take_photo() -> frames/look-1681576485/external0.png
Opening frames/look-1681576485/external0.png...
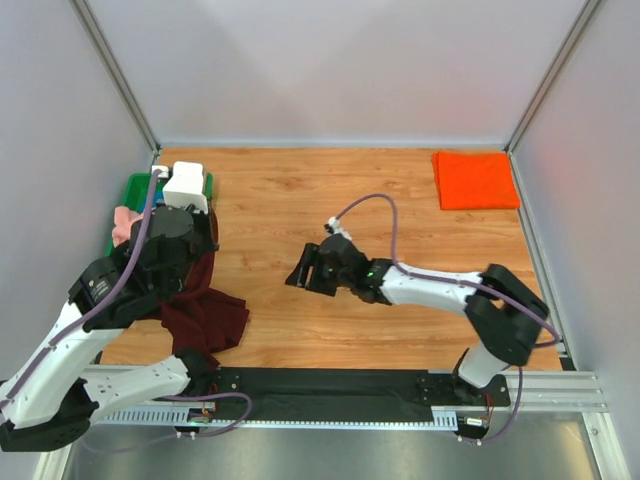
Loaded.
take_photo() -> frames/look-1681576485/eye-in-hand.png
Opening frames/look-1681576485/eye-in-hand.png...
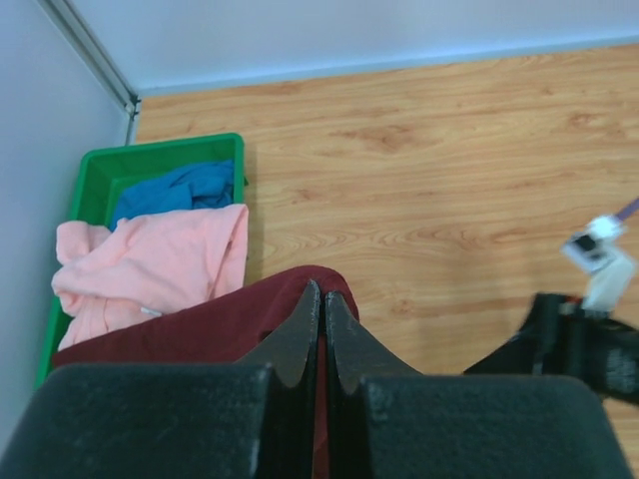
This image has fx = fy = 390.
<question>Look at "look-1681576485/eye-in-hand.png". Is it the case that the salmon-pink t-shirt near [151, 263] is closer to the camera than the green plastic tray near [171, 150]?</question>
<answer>yes</answer>
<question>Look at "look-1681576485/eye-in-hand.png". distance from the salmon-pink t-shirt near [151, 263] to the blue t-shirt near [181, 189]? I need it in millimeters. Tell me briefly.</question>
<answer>About 137mm.</answer>
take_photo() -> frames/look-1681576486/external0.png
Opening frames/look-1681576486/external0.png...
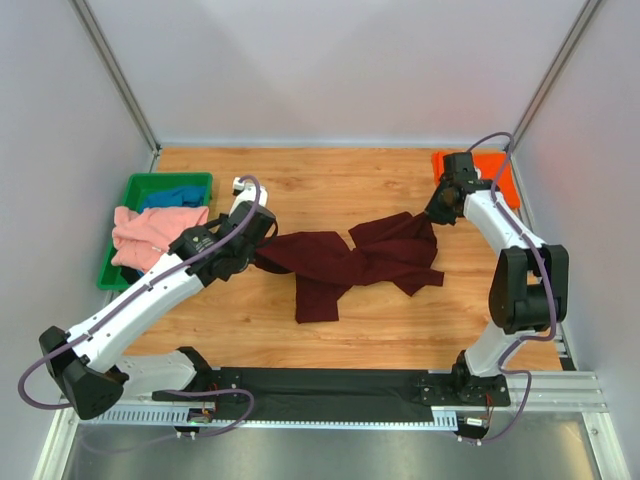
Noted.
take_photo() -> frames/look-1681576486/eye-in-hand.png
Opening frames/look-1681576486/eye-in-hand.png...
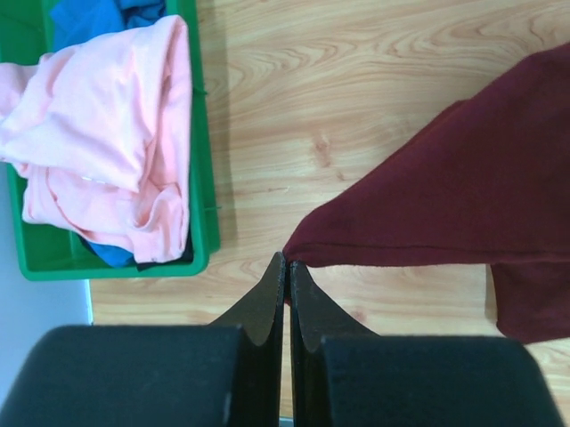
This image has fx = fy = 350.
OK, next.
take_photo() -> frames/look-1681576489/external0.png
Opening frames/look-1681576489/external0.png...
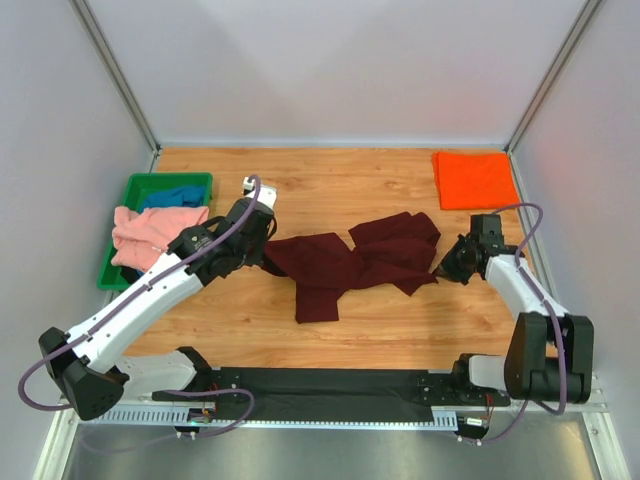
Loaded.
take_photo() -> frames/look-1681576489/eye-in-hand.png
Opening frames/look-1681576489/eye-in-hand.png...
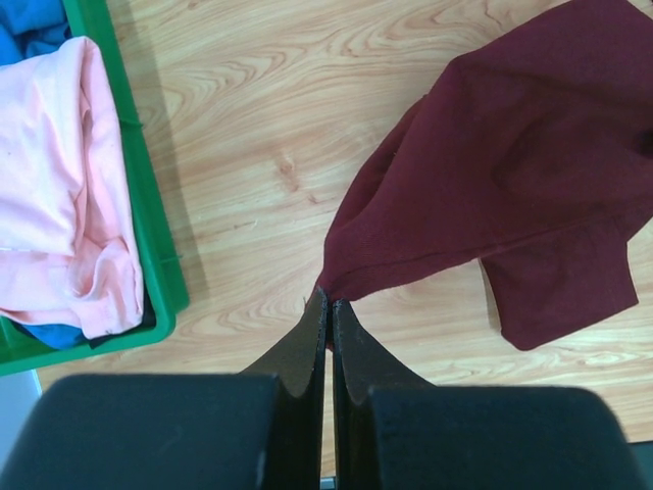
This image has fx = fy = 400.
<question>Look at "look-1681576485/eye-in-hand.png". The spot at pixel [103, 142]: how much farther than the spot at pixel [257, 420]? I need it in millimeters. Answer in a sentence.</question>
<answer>That's about 631mm.</answer>
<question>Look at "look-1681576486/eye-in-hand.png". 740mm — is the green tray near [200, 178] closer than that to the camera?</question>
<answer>yes</answer>
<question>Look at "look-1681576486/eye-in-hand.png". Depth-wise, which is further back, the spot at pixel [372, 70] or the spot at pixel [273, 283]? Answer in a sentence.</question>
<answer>The spot at pixel [372, 70] is further.</answer>
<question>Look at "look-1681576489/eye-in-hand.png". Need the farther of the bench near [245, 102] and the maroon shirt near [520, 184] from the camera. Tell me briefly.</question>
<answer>Probably the bench.</answer>
